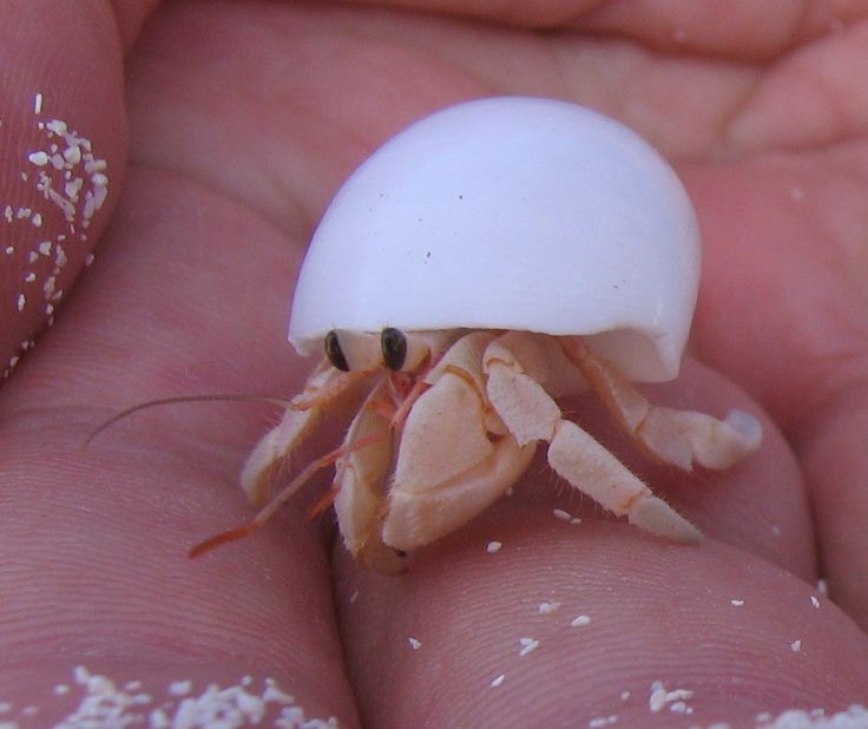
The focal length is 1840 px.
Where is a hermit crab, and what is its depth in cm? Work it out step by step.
Position in the image: (494, 323)
Edge pixels: (230, 536), (645, 144)
Apparent span = sqrt((645 - 230)^2 + (536 - 144)^2) = 571 px
Physical span ≈ 2.1 cm
Depth = focal length * physical span / apparent span = 1840 * 2.1 / 571 = 6.8 cm
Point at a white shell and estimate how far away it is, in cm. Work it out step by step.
Position in the image: (508, 235)
Edge pixels: (314, 235), (696, 238)
Apparent span = sqrt((696 - 314)^2 + (238 - 235)^2) = 382 px
Physical span ≈ 1.4 cm
Depth = focal length * physical span / apparent span = 1840 * 1.4 / 382 = 6.7 cm
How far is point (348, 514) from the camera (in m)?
0.067
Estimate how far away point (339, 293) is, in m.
0.067
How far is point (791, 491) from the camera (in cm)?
7.8
